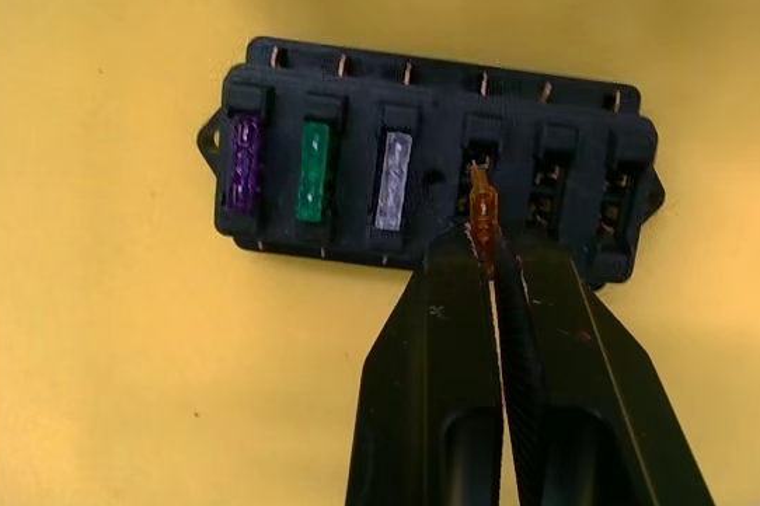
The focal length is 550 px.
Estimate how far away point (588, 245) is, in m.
0.114
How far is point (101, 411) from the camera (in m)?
0.142
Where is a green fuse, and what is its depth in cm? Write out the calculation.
Pixel: (316, 133)
Edge pixels: (308, 222), (317, 123)
Span in pixels = sqrt((317 - 308)**2 + (222 - 123)**2) = 99 px
Actual span ~ 2.0 cm
Distance from the camera = focal length * actual span / span in pixels = 550 * 2.0 / 99 = 11.1 cm
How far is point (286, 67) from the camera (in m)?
0.119
